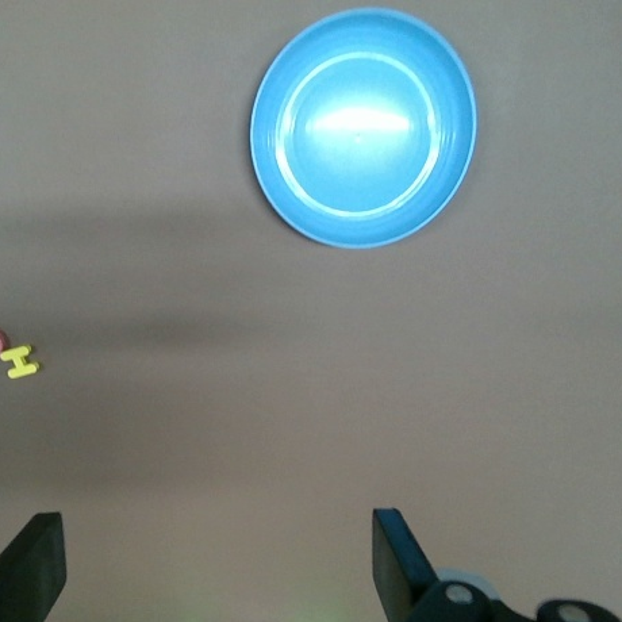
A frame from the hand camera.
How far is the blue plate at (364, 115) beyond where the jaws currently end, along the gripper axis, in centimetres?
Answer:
around 33.0 cm
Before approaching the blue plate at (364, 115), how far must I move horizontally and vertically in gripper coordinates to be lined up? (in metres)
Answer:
0.113 m to the right, 0.212 m up
